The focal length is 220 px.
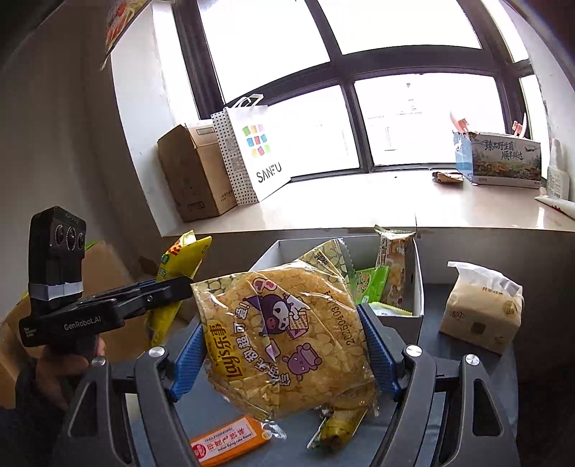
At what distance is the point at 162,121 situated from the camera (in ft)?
2.542

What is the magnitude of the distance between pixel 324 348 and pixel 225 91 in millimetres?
1316

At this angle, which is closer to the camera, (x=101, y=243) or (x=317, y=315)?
(x=317, y=315)

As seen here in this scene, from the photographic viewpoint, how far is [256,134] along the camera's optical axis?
2.744 feet

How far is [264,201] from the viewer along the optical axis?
82.8 cm

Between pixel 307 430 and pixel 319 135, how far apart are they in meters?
1.030

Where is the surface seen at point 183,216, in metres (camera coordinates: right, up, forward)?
(-0.443, 0.145, 0.906)

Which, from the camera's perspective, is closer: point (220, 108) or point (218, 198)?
point (218, 198)

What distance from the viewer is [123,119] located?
61.3 centimetres

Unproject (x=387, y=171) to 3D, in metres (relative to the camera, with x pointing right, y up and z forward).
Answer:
(0.429, 0.320, 0.800)

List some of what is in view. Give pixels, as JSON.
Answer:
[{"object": "bench", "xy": [503, 366]}, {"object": "crinkled clear-film crisp bag", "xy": [288, 345]}]

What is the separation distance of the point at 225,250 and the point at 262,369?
59.3 centimetres

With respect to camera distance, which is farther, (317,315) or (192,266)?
(192,266)

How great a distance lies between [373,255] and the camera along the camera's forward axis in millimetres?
401

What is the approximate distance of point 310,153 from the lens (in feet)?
3.193

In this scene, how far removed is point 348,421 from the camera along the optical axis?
19.4cm

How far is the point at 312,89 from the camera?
76.8 cm

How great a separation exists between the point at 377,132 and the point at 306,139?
33.1 centimetres
